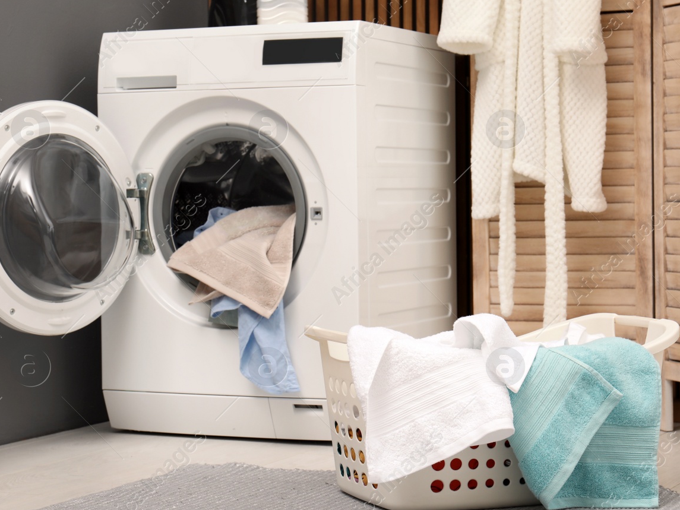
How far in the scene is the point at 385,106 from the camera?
96.1 inches

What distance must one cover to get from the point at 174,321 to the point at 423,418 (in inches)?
41.4

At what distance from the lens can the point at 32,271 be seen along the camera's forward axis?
2196 millimetres

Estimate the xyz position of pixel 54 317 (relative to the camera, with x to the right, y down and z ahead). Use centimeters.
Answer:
(-68, 15, 224)

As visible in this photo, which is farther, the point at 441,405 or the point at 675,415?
the point at 675,415

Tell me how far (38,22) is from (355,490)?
158 cm

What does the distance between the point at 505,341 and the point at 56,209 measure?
1152 millimetres

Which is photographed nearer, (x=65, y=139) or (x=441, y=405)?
(x=441, y=405)

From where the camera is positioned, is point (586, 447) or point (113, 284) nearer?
point (586, 447)

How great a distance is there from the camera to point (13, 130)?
214 cm

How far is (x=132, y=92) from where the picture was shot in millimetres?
2519

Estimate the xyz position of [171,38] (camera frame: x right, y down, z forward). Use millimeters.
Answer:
(-447, -578, 2489)

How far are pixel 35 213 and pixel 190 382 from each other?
0.60 meters

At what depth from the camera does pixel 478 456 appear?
170 centimetres

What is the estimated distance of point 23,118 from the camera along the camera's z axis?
216cm

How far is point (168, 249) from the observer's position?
2497 mm

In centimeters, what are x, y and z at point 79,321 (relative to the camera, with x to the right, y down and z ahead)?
(-64, 16, 231)

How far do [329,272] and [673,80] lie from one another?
103 cm

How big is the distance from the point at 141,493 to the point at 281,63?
1.12 meters

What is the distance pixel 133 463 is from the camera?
2.21 meters

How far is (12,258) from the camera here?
7.06ft
